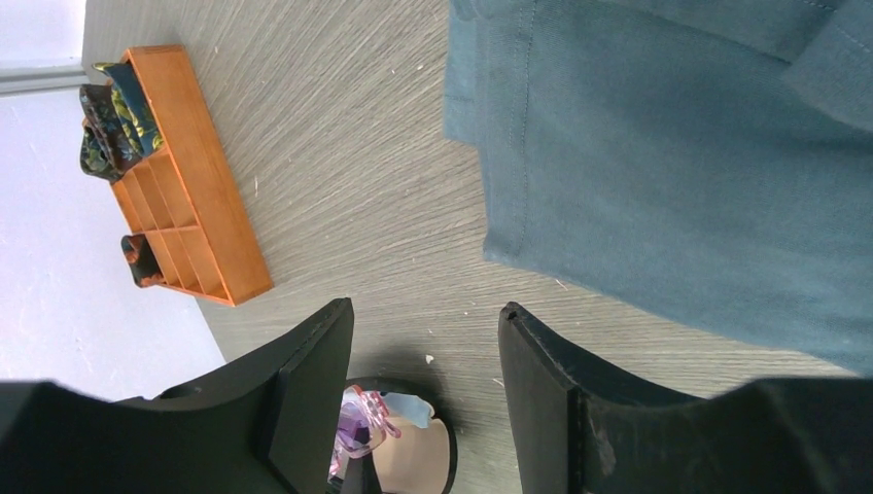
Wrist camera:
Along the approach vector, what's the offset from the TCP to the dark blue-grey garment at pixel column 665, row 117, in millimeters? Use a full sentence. The dark blue-grey garment at pixel column 665, row 117 lies ahead of the gripper tips, along the gripper axis, by 58 millimeters.
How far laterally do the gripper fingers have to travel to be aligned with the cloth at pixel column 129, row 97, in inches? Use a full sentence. Seen from the wrist camera, the cloth at pixel column 129, row 97 is offset from the fingertips by 10.6 inches to the left.
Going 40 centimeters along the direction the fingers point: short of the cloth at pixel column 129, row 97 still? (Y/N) N
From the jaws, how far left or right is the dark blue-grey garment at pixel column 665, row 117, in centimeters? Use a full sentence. The left/right gap between the gripper fingers and the dark blue-grey garment at pixel column 665, row 117 measures 8.8 centimeters to the right.
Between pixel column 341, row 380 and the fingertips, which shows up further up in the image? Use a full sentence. In the image, the fingertips appear further up.
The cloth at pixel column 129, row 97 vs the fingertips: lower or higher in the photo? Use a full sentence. The cloth at pixel column 129, row 97 is higher in the photo.
